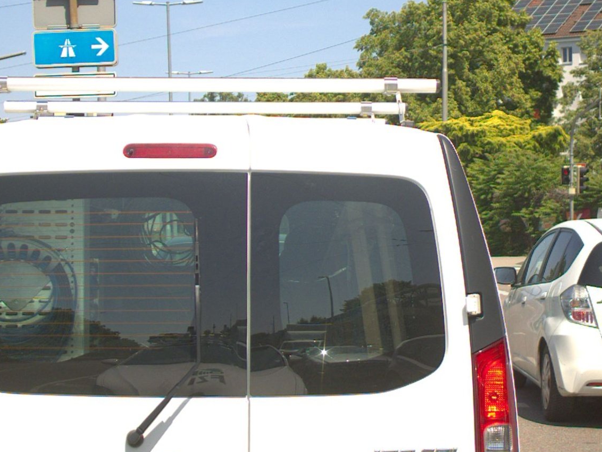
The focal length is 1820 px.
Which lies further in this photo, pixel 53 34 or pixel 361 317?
pixel 53 34

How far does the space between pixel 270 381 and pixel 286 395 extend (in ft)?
0.18

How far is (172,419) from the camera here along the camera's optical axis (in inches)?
171

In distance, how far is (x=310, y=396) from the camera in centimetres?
433

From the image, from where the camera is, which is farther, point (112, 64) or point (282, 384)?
point (112, 64)

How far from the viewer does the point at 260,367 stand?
442 centimetres

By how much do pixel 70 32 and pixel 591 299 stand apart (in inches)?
578

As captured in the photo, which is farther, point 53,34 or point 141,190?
point 53,34

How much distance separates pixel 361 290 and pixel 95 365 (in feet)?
2.73

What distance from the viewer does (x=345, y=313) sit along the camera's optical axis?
17.6 ft

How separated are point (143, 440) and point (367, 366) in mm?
832

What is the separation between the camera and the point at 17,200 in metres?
4.53

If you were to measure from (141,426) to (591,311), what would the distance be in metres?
8.90

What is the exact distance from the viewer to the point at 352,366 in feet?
16.8

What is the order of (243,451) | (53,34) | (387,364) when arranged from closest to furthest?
(243,451) < (387,364) < (53,34)

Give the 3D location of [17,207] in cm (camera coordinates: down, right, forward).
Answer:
(-5, -70, 451)

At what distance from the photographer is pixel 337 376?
4416 mm

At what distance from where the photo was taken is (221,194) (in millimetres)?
4485

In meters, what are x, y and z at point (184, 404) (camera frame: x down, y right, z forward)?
(0.43, -0.28, 4.39)

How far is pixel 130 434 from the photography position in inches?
172

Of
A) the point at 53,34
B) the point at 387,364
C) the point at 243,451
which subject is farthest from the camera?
the point at 53,34

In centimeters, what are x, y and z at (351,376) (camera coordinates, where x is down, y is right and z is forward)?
(36, 12, 442)

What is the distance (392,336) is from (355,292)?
0.58m
